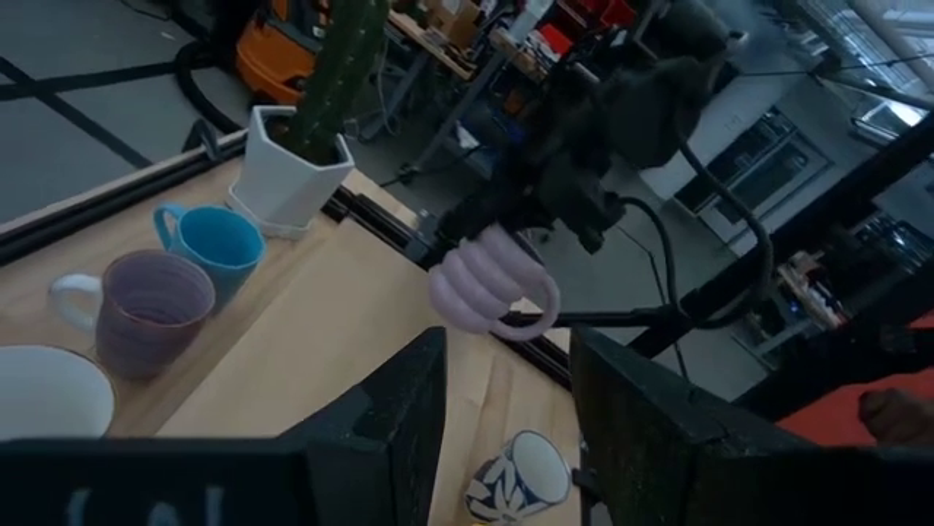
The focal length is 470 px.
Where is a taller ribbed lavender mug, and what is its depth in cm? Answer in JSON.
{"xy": [151, 292], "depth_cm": 43.6}
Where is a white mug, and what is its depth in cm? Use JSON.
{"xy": [56, 387], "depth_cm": 30.3}
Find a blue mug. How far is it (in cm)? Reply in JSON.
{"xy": [215, 238], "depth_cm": 51.6}
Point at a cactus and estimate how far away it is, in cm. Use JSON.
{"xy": [336, 81], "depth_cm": 57.5}
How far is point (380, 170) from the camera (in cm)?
286.1
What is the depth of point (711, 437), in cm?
5.9
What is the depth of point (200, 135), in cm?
68.8
